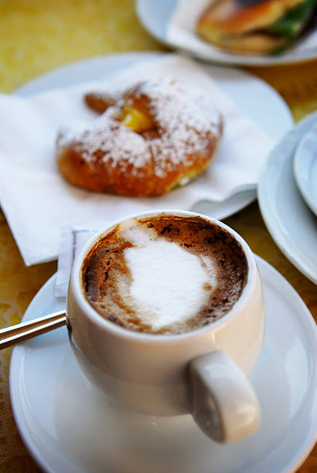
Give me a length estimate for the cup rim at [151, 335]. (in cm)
Approx. 7.7 centimeters
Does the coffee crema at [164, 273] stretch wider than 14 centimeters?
No
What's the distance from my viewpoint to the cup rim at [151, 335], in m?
Approx. 0.284 meters
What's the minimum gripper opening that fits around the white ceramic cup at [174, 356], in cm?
Approx. 8.3 centimeters
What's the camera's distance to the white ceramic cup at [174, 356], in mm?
Approx. 280 millimeters
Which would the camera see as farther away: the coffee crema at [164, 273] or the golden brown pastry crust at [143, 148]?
The golden brown pastry crust
